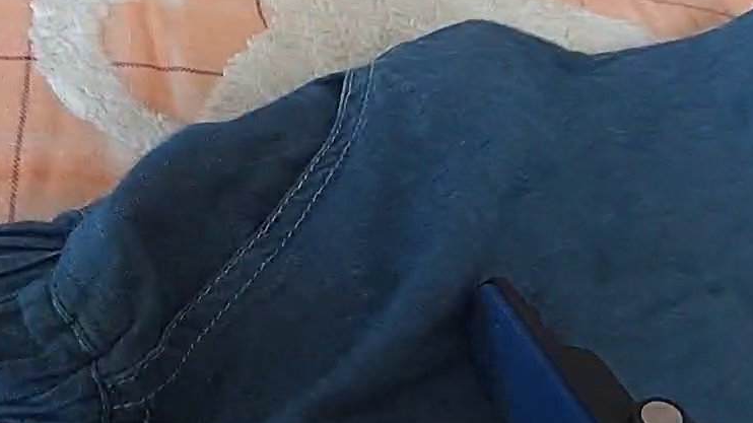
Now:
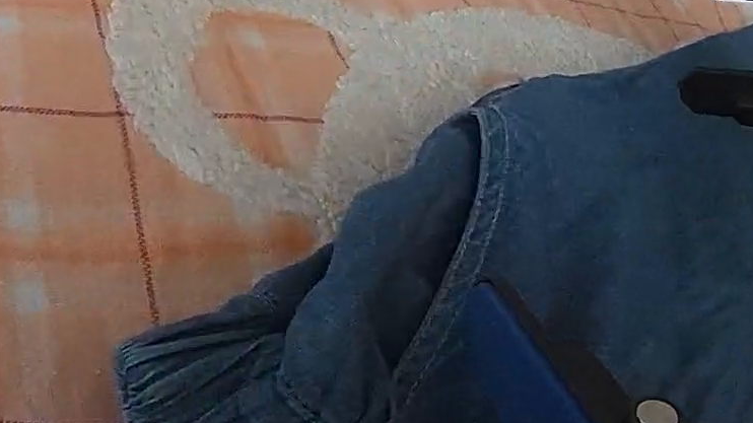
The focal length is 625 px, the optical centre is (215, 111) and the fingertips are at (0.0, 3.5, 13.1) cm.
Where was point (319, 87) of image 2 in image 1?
[228, 44]
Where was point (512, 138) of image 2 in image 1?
[372, 95]
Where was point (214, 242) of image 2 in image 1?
[77, 171]
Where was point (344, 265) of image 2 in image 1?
[128, 185]
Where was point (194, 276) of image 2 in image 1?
[52, 198]
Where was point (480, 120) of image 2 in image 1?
[346, 78]
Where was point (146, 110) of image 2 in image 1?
[50, 55]
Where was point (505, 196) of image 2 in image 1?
[347, 151]
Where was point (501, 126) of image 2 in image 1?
[365, 84]
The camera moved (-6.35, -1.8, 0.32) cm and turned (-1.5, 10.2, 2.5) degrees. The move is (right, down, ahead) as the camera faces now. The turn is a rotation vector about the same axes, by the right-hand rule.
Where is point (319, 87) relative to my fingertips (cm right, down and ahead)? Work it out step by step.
In image 1: (228, 44)
Lens distortion: small
Without the rotation = (228, 44) rotated by (1.5, -10.2, -2.5) degrees = (112, 28)
Disparity in x = 112 - 319 = -207 px
Pixels from centre = 112 - 215 = -103 px
Depth = (focal length * move right - pixels from centre * move ahead) / disparity = (625 * (-6.35) - (-103) * 0.32) / (-207) = (-3968.75 - (-32.96)) / (-207) = -3935.79 / (-207) = 19.0 cm
Right of the camera = (x - centre x) * depth / focal length = (319 - 215) * 19.0 / 625 = 3.2 cm
Down from the camera = (y - centre y) * depth / focal length = (87 - 111) * 19.0 / 625 = -0.7 cm
Offset = (right, down, depth) - fingertips = (3.2, -0.7, 19.0) - (0.0, 3.5, 13.1) = (3.2, -4.2, 5.9) cm
Between the fingers? no
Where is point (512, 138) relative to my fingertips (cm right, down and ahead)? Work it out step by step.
In image 1: (372, 95)
Lens distortion: too large to triangulate
Depth ≈ 14.9 cm
Right of the camera ≈ 7.7 cm
Down from the camera ≈ 0.7 cm
Offset = (right, down, depth) - fingertips = (7.7, 0.7, 14.9) - (0.0, 3.5, 13.1) = (7.7, -2.8, 1.8) cm
Between the fingers? no
